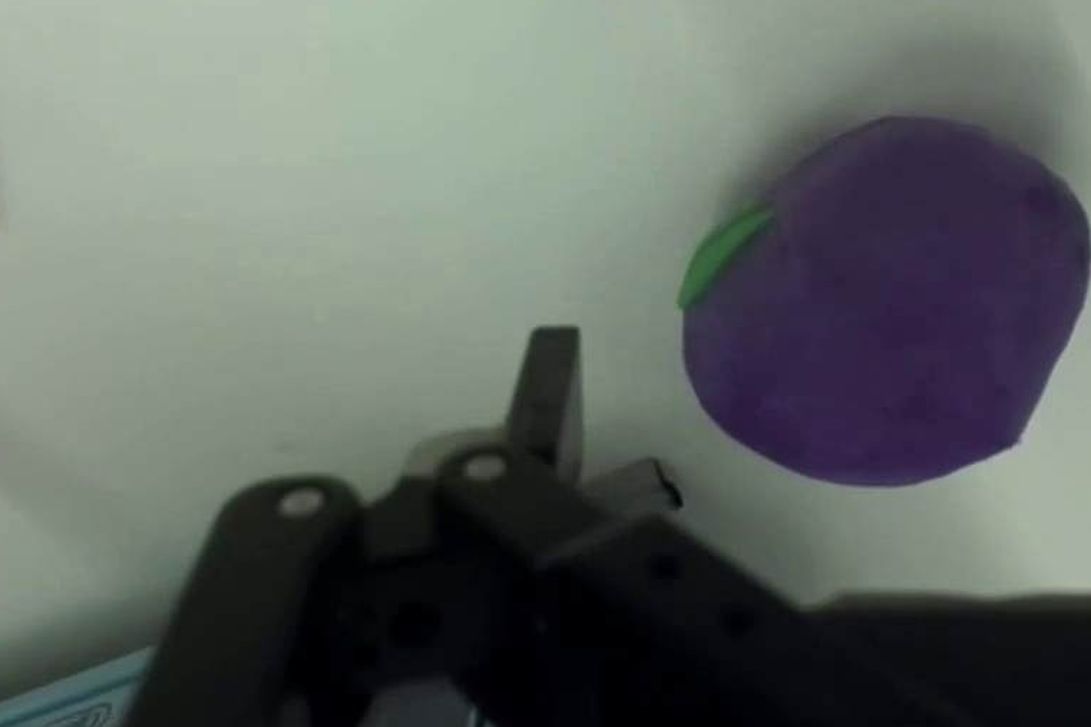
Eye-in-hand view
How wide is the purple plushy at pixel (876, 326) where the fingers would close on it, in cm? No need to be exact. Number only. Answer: 6
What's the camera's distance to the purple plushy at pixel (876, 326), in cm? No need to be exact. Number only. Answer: 20
